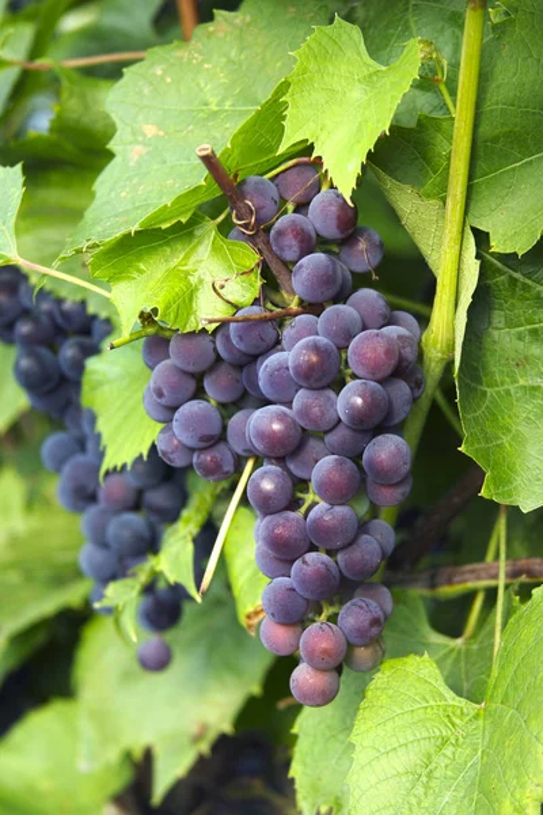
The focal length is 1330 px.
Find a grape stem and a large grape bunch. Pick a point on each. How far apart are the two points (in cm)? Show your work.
Grape stem: pixel (246, 216), depth ≈ 44.2 cm
Large grape bunch: pixel (302, 425), depth ≈ 43.4 cm
Difference in the image plane ≈ 7.2 cm
Depth difference = 44.2 − 43.4 = 0.8 cm
Straight-line distance = √(difference in the image plane² + depth difference²) = √(7.2² + 0.8²) = 7.2 cm
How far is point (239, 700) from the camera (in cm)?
65.6
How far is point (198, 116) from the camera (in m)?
0.507
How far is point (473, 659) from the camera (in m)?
0.494
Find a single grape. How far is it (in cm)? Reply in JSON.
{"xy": [331, 526], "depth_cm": 42.8}
